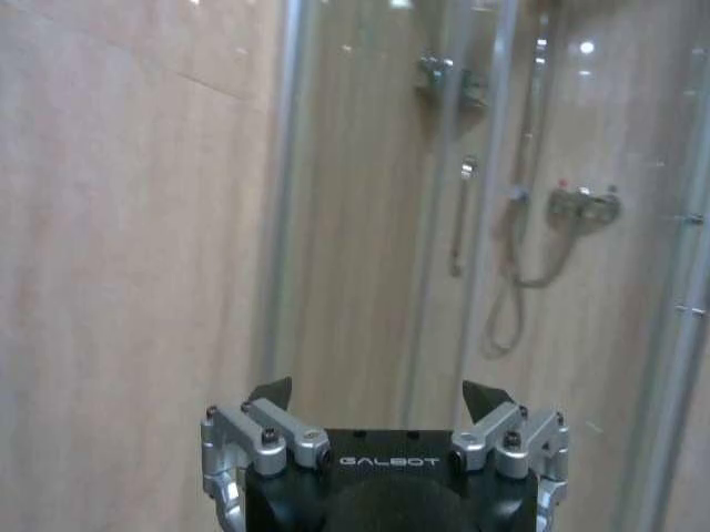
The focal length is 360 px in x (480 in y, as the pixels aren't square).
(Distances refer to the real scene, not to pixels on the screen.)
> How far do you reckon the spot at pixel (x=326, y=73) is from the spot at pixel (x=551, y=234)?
Best guess: 85.5cm.
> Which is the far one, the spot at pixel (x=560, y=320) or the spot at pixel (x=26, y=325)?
That would be the spot at pixel (x=560, y=320).
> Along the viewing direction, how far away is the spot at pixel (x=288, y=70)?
About 77.0cm.
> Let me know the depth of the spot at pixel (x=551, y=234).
I'd say 117.2cm.
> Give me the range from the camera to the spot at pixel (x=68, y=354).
Close to 52.9cm.
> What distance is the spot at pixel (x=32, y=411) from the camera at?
Approximately 50.2cm.
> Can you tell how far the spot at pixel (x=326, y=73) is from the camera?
Roughly 70.7cm from the viewpoint.
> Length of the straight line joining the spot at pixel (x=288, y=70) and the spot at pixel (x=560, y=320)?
Just about 99.5cm.
